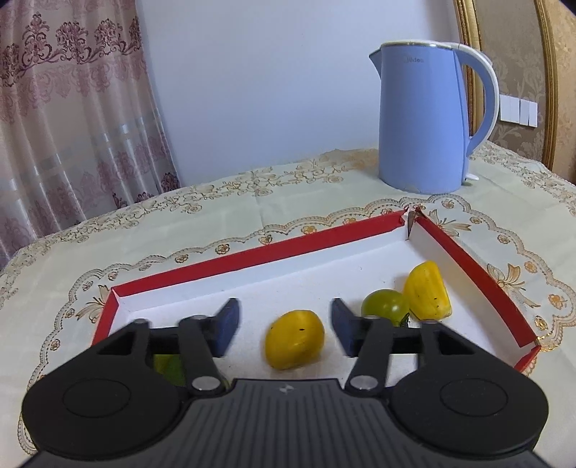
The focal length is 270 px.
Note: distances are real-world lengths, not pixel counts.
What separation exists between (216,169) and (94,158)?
0.56m

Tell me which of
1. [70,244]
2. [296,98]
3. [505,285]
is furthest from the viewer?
[296,98]

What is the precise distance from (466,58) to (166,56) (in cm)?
114.3

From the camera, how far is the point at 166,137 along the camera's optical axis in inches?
44.31

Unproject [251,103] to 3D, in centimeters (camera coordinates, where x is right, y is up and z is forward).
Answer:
(-14.1, 54.7, 98.1)

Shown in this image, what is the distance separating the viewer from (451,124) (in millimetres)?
313

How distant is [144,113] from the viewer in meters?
1.02

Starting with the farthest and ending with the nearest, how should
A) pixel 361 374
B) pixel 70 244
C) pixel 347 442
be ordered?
pixel 70 244 > pixel 361 374 > pixel 347 442

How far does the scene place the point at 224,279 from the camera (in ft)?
0.81

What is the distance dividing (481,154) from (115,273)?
75.5cm

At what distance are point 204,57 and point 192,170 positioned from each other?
530 mm

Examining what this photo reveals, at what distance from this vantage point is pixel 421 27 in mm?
621

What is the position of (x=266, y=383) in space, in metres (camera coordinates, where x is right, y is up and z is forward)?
(-0.005, -0.037, 0.062)

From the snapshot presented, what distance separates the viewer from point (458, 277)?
0.20 m

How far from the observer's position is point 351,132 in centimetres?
100.1

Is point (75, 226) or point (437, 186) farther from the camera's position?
point (75, 226)

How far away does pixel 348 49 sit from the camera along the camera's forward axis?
78.9 centimetres

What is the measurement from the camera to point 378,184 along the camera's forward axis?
1.344 feet

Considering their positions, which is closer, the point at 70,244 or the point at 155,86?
the point at 70,244

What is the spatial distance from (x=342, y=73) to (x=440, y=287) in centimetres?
94.6

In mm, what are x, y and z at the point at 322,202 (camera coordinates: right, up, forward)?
(51, 52, 381)

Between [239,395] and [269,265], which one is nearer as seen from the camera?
[239,395]
